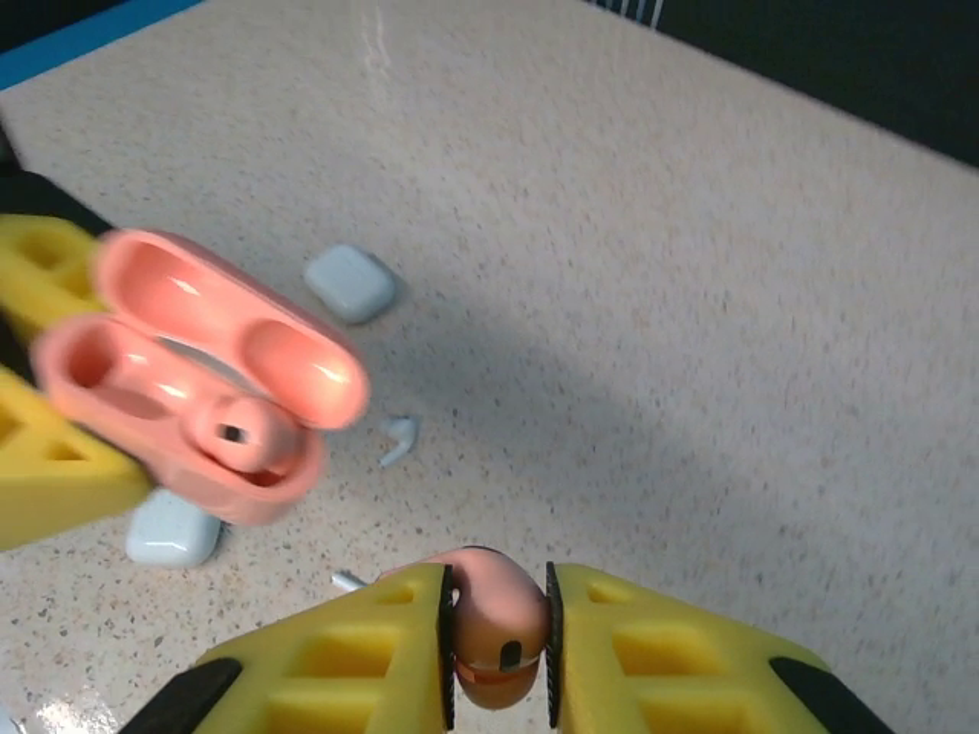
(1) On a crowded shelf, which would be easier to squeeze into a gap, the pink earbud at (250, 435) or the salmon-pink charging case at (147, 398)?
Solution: the pink earbud
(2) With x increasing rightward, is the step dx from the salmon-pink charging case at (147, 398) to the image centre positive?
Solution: yes
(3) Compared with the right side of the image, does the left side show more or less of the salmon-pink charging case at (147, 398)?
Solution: more
